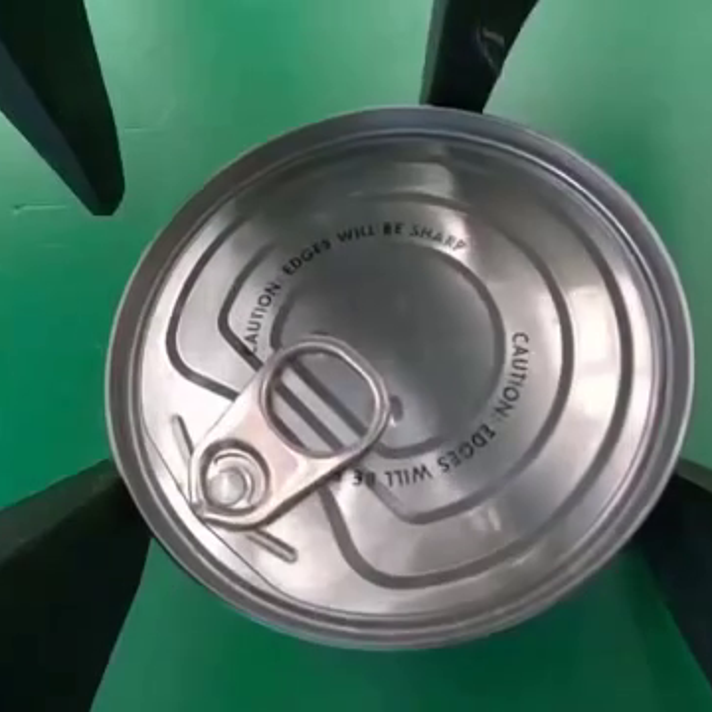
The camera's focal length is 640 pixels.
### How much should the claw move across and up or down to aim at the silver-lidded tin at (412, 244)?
0.000 m right and 0.041 m up.

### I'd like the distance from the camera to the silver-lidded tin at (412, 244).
0.086 m.

